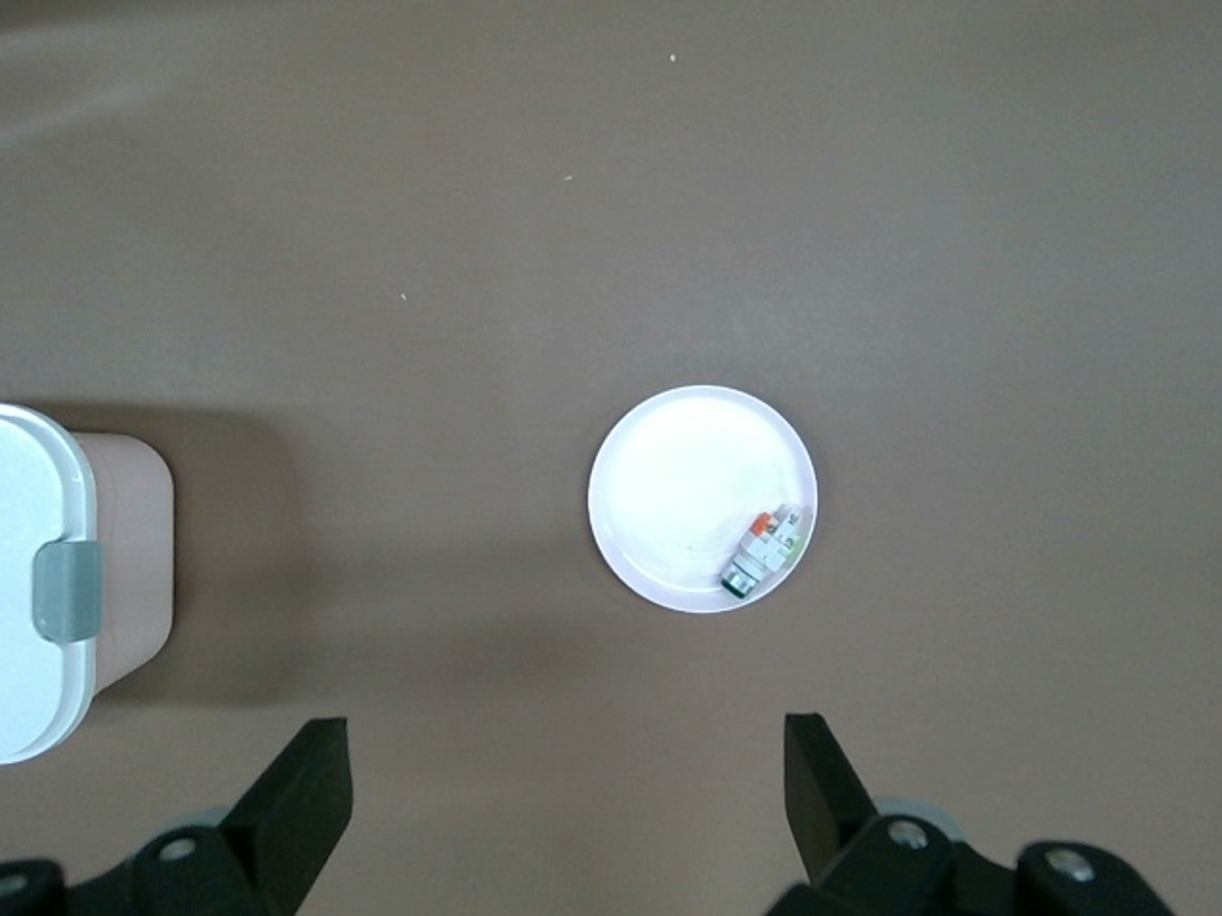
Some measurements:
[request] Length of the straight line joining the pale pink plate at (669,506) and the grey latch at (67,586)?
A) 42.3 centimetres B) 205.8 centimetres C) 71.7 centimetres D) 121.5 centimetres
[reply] A
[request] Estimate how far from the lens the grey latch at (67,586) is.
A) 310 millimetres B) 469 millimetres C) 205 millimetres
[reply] B
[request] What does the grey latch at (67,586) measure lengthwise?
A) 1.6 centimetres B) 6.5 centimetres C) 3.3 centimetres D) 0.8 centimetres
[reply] B
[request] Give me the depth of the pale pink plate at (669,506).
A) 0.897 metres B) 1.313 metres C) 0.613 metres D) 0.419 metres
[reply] C
